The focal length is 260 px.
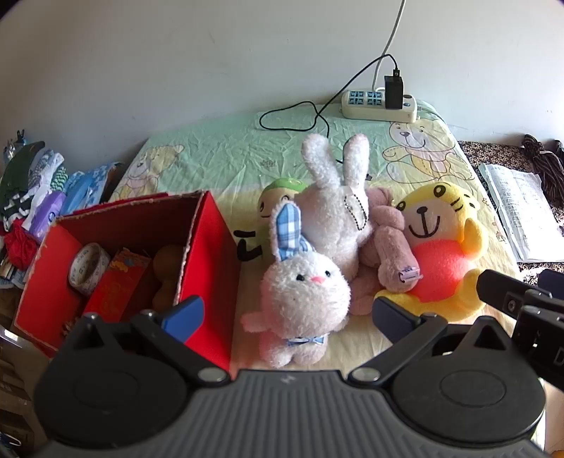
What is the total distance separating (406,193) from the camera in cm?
38.0

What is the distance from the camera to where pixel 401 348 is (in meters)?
0.072

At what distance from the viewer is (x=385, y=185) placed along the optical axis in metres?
0.397

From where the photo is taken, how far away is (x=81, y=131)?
0.600 m

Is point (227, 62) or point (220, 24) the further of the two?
point (227, 62)

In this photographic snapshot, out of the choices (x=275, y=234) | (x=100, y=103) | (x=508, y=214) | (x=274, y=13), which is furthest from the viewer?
(x=100, y=103)

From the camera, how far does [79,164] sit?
70.5 centimetres

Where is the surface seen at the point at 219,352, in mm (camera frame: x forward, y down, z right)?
(247, 123, -75)

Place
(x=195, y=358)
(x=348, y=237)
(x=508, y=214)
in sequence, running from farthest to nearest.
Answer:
(x=508, y=214) → (x=348, y=237) → (x=195, y=358)

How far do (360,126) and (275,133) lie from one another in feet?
0.589

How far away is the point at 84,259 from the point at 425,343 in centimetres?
47.5

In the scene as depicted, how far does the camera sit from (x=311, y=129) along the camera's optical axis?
0.518 metres

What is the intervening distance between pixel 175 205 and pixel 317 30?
473 mm

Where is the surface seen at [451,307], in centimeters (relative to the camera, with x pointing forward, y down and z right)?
(21.3, 7.1, 15.5)

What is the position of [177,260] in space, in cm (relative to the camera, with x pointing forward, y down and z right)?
(30.6, 3.4, -14.2)

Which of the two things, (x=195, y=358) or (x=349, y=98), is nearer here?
(x=195, y=358)

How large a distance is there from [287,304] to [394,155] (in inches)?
14.28

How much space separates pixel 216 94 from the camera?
1.847ft

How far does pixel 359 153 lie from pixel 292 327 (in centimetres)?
16.4

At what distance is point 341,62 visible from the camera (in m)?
0.493

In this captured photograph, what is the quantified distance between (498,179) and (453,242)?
467 mm

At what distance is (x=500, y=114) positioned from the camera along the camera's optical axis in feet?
1.715

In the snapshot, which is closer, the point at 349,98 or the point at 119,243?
the point at 119,243
